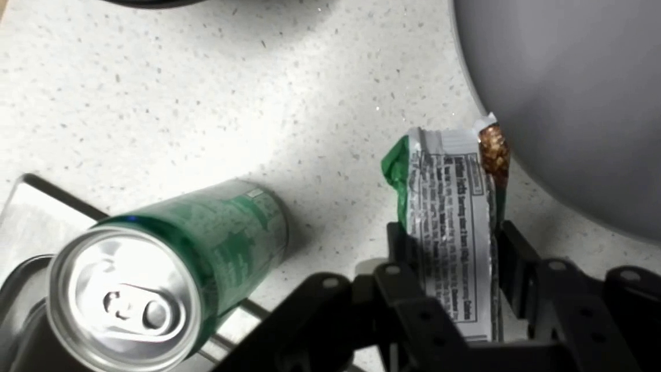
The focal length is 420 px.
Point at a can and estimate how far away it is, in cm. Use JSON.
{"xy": [155, 273], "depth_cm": 13.9}
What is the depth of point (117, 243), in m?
0.14
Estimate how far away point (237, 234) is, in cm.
17.3
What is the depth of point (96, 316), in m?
0.14
